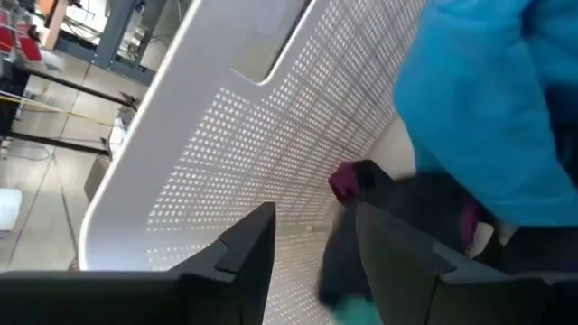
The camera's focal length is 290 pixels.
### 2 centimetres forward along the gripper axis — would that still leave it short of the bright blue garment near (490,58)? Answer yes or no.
Yes.

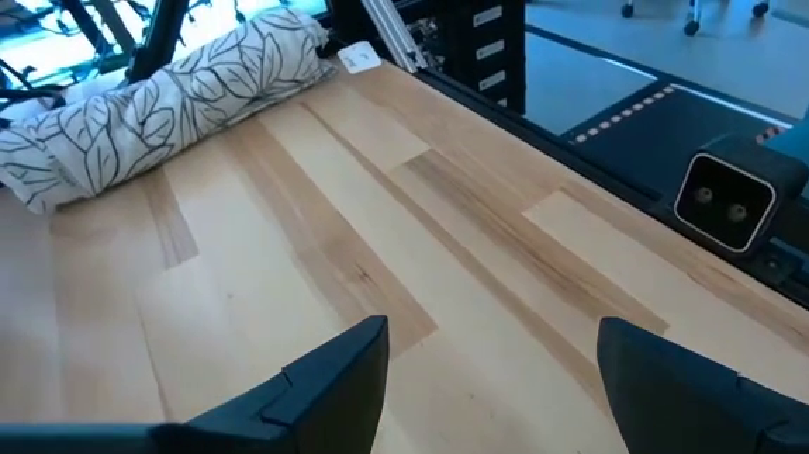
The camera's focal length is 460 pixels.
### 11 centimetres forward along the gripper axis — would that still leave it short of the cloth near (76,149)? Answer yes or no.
Yes.

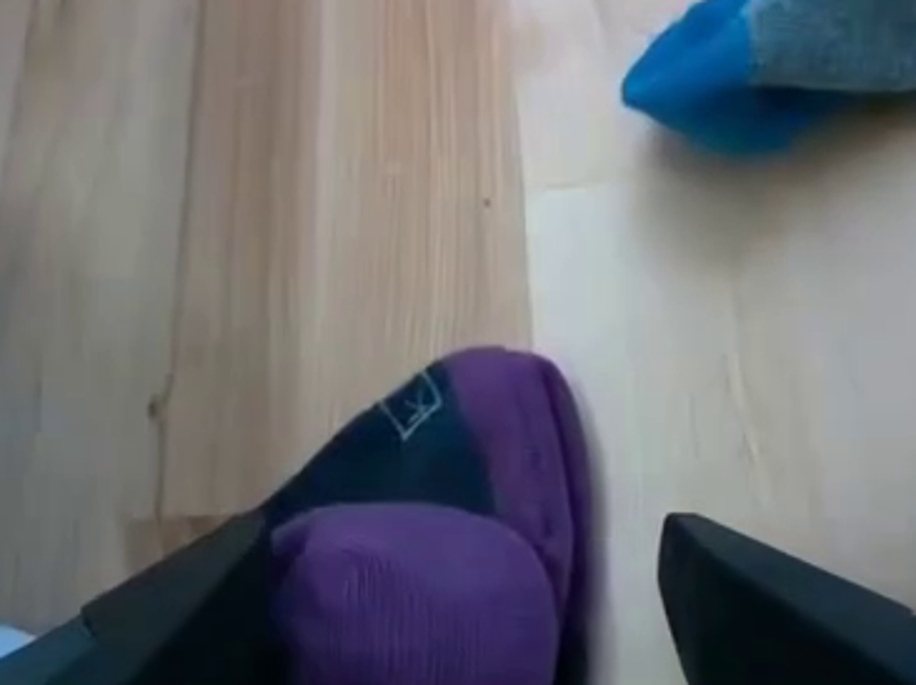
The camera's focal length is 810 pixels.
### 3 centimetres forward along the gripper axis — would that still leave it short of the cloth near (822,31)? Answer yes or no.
Yes.

